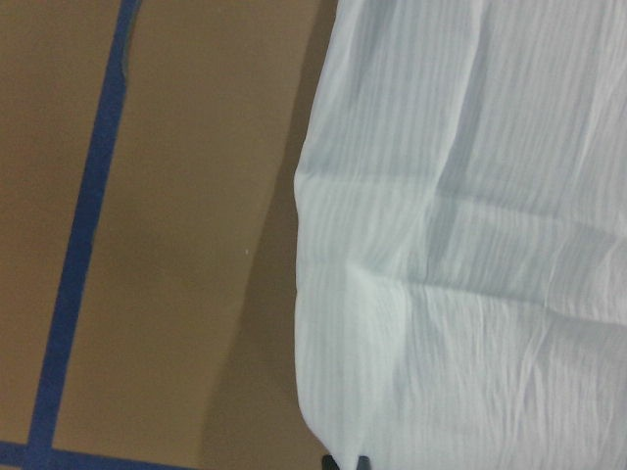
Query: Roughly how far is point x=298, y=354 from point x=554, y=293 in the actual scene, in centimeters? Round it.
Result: 13
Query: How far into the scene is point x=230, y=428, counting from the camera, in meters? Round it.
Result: 0.20
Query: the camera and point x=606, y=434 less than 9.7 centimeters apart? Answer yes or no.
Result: no
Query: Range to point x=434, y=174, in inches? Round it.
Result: 8
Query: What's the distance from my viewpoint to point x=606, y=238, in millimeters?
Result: 216
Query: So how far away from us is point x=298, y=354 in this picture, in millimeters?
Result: 180
